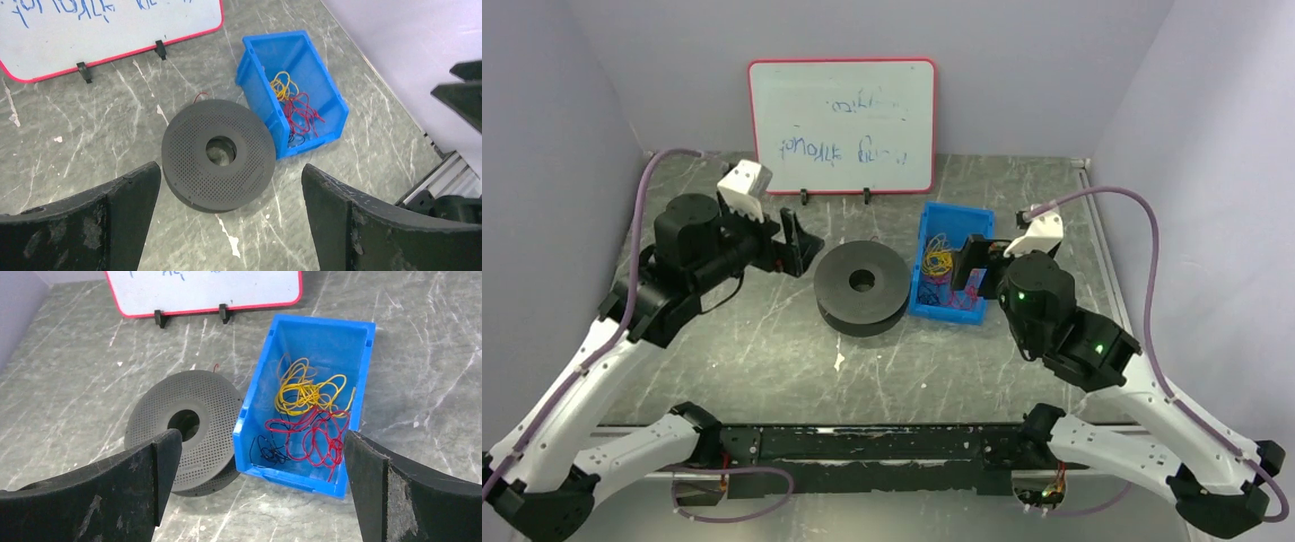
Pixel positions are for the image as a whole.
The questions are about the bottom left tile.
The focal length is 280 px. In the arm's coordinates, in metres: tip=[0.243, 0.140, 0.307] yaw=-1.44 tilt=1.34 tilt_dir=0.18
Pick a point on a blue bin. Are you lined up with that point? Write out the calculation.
Blue bin: at (355, 336)
Going straight down, the gripper lands at: (305, 504)
Gap right in the image: about 0.092 m
Gap up in the image: about 0.225 m
Image right, in the arm's axes = (cos(yaw), sin(yaw)) = (cos(-1.44), sin(-1.44)) = (0.130, -0.991)
Image up, in the arm's axes = (-sin(yaw), cos(yaw)) = (0.991, 0.130)
Move = gap right * image right + gap up * image up = 0.092 * (0.130, -0.991) + 0.225 * (0.991, 0.130) = (0.235, -0.062) m
New position = tip + move = (0.243, 0.140) + (0.235, -0.062) = (0.478, 0.078) m
Distance to move = sqrt(0.235^2 + (-0.062)^2) = 0.243 m
Lined up (within 0.02 m)? 0.243 >= 0.02, so no
